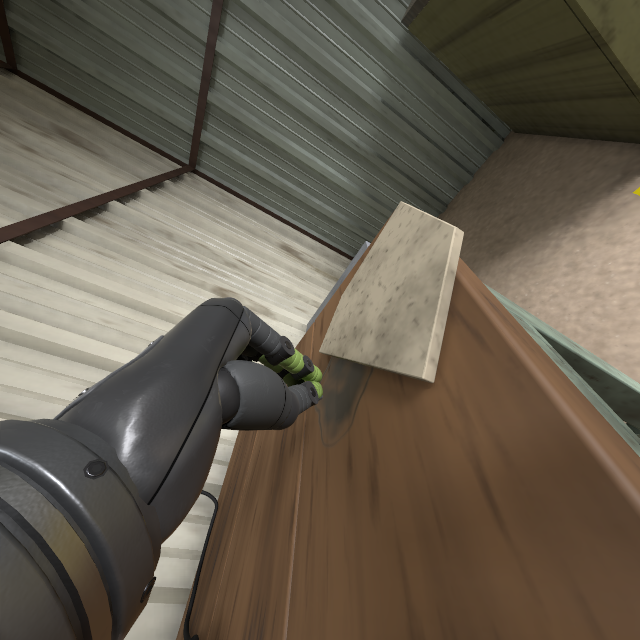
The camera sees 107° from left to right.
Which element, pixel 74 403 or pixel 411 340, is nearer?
pixel 74 403

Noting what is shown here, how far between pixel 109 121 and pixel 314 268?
4.431 ft

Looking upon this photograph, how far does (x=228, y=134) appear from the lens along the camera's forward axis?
51.46 inches

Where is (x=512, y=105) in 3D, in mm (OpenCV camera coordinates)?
(818, -911, 1000)

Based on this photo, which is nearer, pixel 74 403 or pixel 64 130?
pixel 74 403

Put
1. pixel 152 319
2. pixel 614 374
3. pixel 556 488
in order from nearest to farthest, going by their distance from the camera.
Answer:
pixel 556 488 < pixel 614 374 < pixel 152 319

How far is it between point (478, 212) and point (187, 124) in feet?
5.300

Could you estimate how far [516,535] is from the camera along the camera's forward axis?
0.068 meters

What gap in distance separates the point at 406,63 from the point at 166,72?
3.759 ft

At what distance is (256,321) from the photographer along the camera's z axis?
14.5cm

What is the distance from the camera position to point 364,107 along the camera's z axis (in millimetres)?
1211

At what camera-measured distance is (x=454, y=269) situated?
130mm

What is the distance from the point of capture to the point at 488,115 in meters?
1.211

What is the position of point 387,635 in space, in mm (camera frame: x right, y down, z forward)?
(25, 119, 88)

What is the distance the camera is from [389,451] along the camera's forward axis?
123mm

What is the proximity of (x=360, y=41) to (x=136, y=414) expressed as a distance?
1.650 metres

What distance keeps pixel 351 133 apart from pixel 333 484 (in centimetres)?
160.0

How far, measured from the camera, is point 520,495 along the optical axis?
0.071 m

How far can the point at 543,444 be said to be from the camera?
0.071 m

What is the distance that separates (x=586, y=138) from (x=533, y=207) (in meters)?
0.258

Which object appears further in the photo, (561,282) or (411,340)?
(561,282)

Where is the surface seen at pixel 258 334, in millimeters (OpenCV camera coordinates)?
(-38, 9, 145)

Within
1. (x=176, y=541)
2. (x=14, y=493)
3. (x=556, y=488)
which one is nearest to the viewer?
(x=14, y=493)
